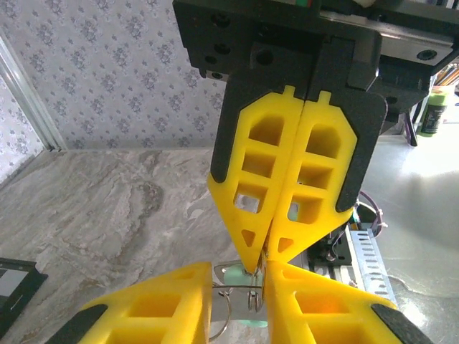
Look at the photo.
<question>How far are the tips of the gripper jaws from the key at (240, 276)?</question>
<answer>0.013 meters</answer>
